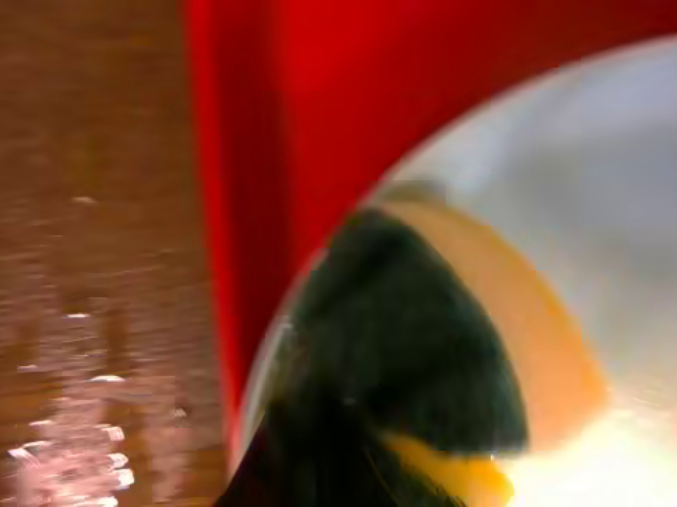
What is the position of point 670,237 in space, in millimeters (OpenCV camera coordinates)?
(75, -4, 107)

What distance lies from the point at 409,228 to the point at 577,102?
4.6 cm

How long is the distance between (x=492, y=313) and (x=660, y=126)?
5.4cm

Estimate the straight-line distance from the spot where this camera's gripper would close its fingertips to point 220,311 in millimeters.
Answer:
35

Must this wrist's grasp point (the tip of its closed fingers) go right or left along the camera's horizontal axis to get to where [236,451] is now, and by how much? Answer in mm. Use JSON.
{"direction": "left", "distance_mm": 21}

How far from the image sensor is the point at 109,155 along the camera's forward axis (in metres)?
0.11

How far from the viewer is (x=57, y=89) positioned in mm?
105

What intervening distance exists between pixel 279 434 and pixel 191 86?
0.08m

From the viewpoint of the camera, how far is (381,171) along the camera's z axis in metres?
0.11

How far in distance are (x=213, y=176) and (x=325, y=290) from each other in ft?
0.12

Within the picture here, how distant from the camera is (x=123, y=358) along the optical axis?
11.5cm

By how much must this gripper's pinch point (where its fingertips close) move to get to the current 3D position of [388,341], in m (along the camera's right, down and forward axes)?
(0.018, -0.014, 0.008)

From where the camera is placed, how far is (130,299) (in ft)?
0.37

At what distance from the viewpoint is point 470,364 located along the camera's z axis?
0.350 feet

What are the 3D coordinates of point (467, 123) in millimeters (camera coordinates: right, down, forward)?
(29, -30, 106)

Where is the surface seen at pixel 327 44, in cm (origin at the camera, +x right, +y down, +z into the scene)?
(-0.3, -4.7, 10.4)

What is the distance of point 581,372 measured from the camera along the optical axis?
0.11 m

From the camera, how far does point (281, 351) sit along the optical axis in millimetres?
108

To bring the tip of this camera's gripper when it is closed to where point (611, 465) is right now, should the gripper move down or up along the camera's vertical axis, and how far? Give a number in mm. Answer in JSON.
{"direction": "down", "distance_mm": 17}

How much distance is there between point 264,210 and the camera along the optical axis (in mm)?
109

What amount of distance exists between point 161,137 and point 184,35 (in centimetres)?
2.4

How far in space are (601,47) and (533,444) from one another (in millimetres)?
93
